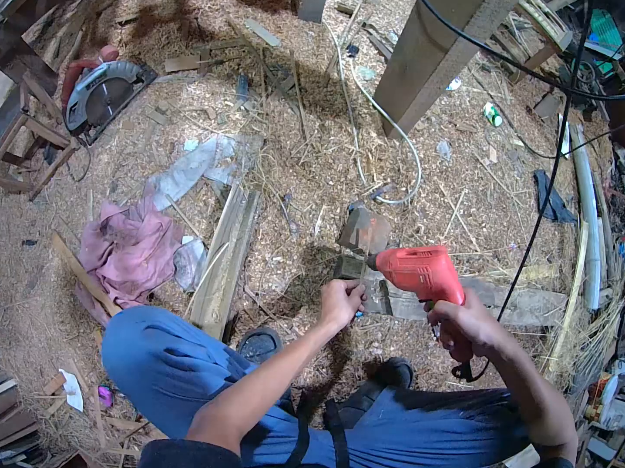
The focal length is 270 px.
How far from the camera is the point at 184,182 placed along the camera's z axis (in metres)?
0.564

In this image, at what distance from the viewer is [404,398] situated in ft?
1.558

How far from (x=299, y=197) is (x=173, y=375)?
1.468 feet

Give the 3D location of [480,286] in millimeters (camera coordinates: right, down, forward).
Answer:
(421, 128, 566)

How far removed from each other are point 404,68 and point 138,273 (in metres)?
0.703

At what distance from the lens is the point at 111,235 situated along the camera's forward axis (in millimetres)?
506

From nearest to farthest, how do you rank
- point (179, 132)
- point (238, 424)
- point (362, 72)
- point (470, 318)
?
point (238, 424), point (470, 318), point (179, 132), point (362, 72)

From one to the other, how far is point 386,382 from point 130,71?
106.5cm

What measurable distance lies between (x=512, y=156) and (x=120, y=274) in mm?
1219

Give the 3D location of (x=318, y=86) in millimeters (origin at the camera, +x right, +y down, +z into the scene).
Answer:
(17, -386, 624)

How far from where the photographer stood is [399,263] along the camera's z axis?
0.396 meters

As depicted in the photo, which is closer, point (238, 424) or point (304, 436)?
point (238, 424)

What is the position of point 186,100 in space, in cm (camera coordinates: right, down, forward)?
(-33.7, -36.3, 59.7)

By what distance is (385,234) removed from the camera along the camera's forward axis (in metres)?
0.592

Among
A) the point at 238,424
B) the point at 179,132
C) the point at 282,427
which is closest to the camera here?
the point at 238,424

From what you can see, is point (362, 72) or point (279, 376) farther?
point (362, 72)

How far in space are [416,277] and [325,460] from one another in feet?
1.147

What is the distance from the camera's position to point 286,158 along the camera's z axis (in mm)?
592

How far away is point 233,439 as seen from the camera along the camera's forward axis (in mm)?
214

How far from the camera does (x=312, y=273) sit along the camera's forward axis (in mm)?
593

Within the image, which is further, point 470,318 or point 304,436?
point 304,436

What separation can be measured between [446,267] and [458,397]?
0.305 m

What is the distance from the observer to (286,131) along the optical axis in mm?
601
